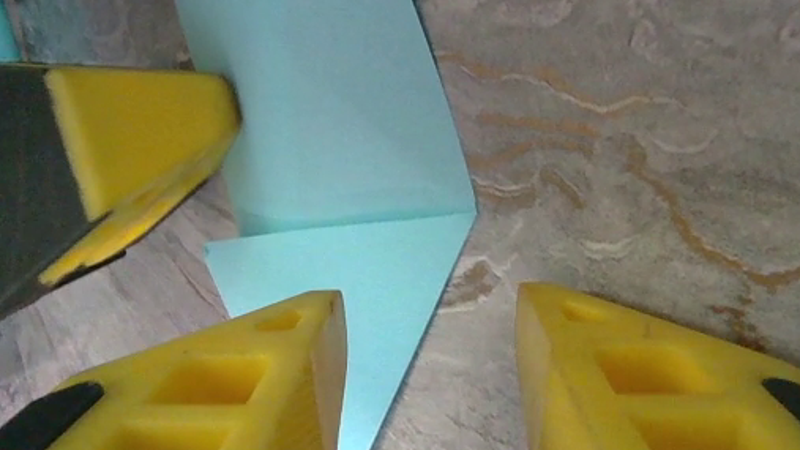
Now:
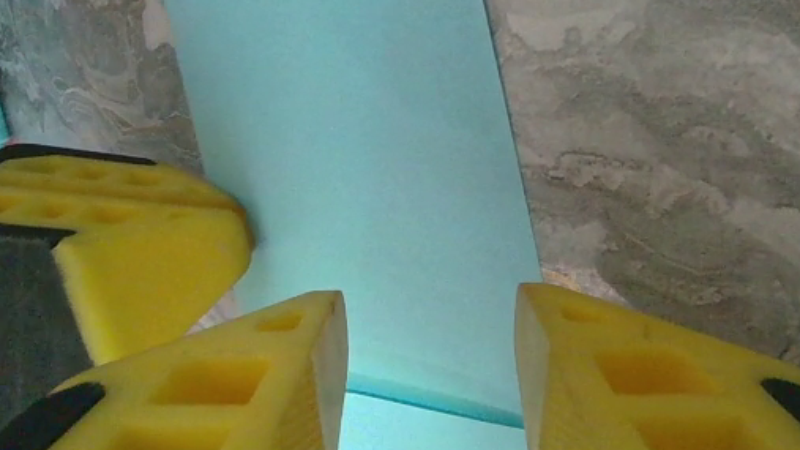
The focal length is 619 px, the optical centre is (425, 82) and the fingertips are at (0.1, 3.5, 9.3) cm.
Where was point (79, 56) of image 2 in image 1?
[87, 29]
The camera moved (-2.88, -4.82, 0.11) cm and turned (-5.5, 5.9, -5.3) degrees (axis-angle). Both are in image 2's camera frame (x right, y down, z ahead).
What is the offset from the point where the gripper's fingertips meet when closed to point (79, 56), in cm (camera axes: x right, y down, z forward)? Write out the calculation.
In image 1: (87, 29)
Lens distortion: small
With the camera's turn undone = (87, 29) rotated by (5.5, -5.9, 5.3) degrees = (3, -74)
Parallax in y = -74 − 56 = -130 px
Pixels from centre = -74 − 82 = -156 px
Depth = (focal length × move down − pixels from centre × move ahead) ÷ parallax = (619 × (-4.82) − (-156) × 0.11) ÷ (-130) = (-2983.58 − (-17.16)) ÷ (-130) = -2966.42 ÷ (-130) = 22.8 cm
Right of the camera ≈ -12.9 cm
Down from the camera ≈ -1.0 cm
Offset = (right, down, depth) − fingertips = (-12.9, -1.0, 22.8) − (0.1, 3.5, 9.3) = (-13.0, -4.5, 13.5) cm
Would closing now pinch that exact spot? no
